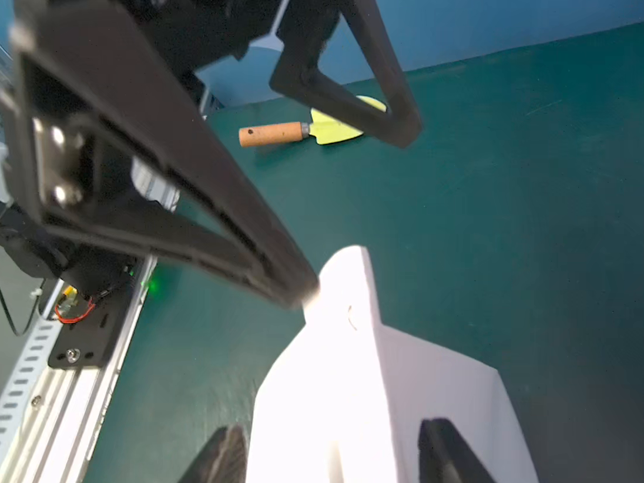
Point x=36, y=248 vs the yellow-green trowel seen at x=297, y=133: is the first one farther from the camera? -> No.
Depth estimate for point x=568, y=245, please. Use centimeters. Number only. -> 35.7
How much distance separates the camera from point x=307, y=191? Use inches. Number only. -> 18.8
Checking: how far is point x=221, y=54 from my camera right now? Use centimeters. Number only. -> 13.6
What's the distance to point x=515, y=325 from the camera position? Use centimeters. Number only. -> 33.0
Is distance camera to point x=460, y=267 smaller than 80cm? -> Yes.
